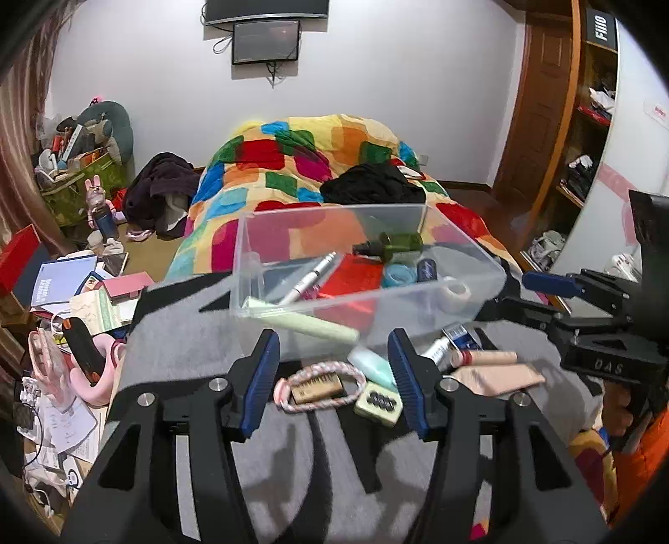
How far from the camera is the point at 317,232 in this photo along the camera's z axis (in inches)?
12.66

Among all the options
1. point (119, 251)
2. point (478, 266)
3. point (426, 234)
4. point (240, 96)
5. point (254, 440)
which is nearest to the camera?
point (254, 440)

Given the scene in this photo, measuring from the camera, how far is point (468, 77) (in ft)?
4.61

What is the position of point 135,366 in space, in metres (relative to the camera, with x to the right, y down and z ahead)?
(-0.197, 0.095, 0.183)

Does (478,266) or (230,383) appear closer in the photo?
(230,383)

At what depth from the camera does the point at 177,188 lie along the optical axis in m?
0.73

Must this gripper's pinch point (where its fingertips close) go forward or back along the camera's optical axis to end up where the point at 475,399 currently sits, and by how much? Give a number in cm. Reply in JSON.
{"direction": "back", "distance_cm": 6.6}

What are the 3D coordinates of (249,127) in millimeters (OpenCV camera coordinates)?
(-552, -919, 1408)

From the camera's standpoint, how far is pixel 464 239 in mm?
277

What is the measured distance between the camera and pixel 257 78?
3.970 ft

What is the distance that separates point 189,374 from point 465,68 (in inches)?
91.92

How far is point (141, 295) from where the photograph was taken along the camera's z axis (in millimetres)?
256

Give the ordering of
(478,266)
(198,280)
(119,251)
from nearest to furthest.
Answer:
1. (478,266)
2. (198,280)
3. (119,251)

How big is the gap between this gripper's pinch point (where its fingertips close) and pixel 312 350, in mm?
94

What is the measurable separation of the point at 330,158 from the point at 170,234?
0.63 m

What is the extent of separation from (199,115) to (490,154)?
8.116 ft

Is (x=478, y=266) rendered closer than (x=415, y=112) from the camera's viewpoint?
Yes

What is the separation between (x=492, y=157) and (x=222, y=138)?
237.8 cm

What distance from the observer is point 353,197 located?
0.66 metres

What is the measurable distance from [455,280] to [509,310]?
0.208 feet

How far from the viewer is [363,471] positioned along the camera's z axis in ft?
0.46

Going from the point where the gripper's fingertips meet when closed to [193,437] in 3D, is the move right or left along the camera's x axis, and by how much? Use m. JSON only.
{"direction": "left", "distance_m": 0.037}

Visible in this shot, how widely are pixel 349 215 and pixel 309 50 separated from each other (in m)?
1.54

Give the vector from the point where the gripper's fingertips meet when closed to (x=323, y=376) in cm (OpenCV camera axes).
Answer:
(-0.9, 5.2, 6.6)

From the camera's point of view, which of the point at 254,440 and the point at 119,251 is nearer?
the point at 254,440

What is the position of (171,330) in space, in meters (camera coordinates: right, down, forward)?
(-0.170, 0.063, 0.224)

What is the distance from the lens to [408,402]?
3.12 inches
